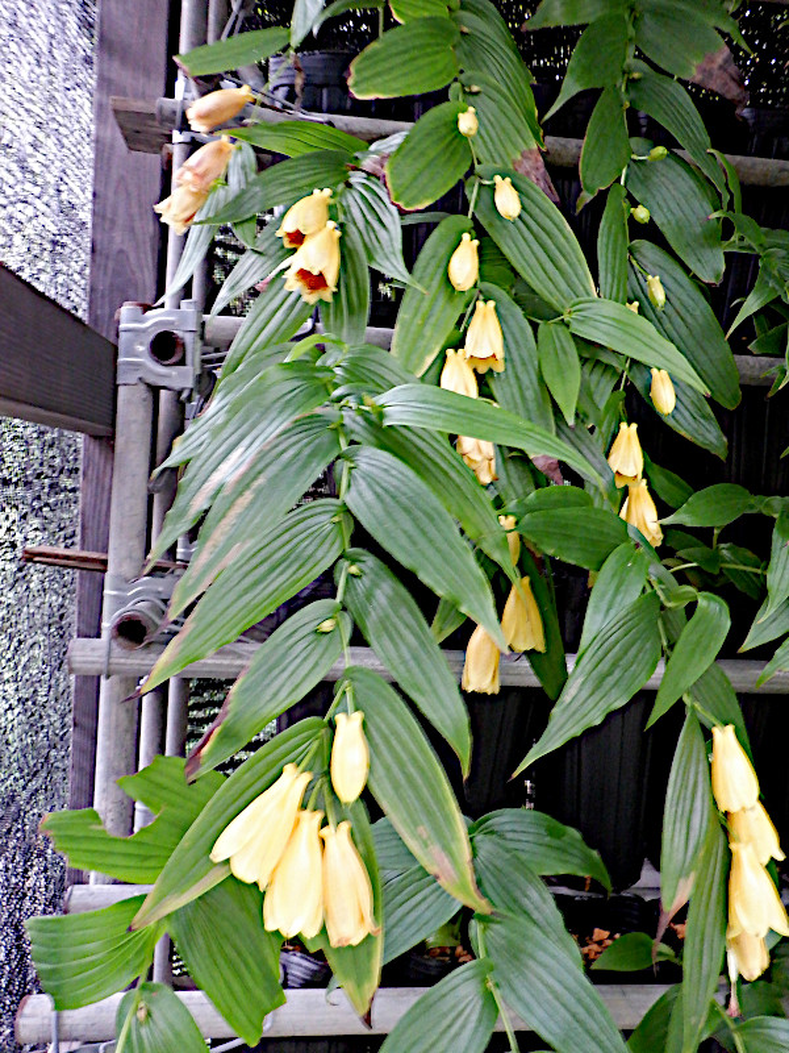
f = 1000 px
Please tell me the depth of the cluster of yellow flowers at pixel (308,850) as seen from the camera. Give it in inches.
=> 14.9 inches.
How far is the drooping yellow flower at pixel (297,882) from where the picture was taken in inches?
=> 14.9 inches.
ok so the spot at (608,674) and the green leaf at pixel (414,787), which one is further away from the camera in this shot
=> The spot at (608,674).
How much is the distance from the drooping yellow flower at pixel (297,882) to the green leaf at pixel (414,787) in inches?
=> 2.2 inches.
